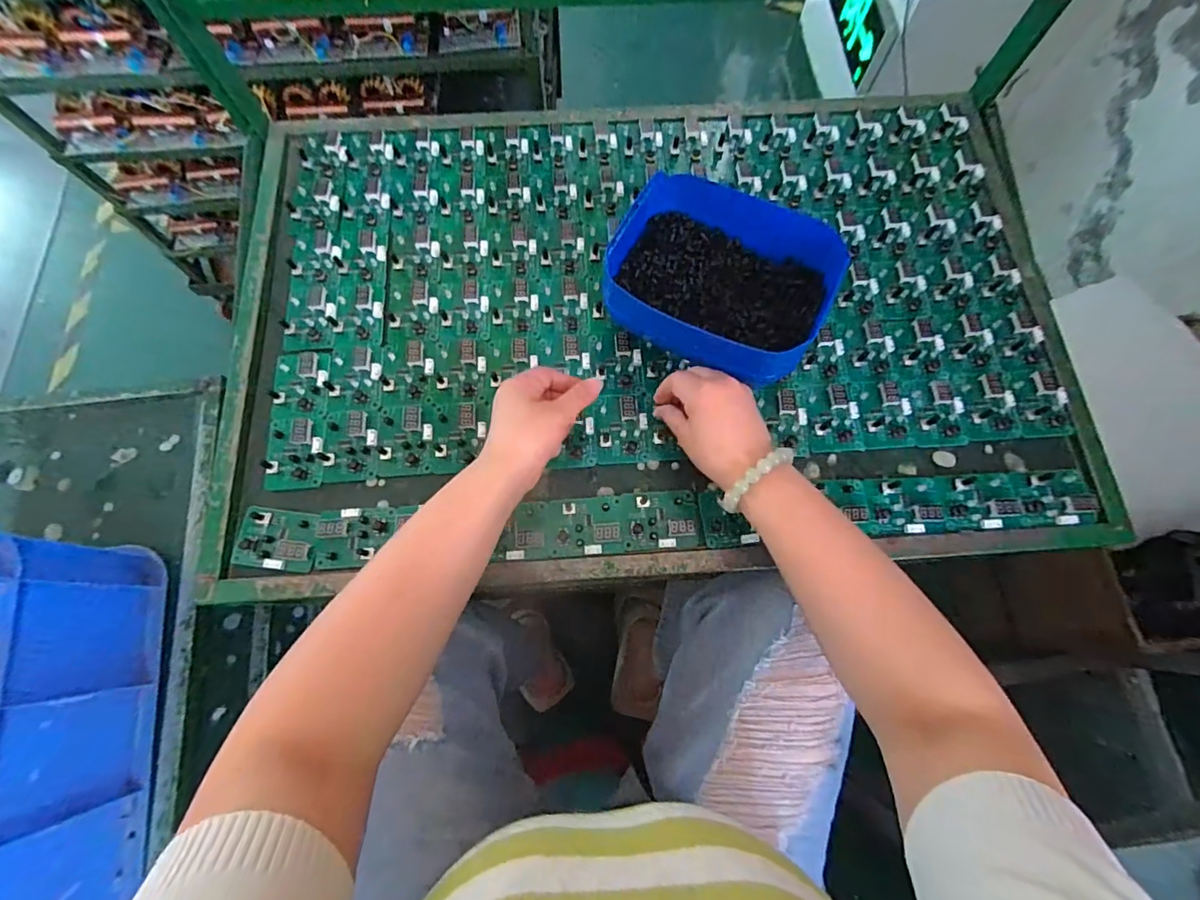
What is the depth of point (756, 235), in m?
0.446
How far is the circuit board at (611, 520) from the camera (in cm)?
44.8
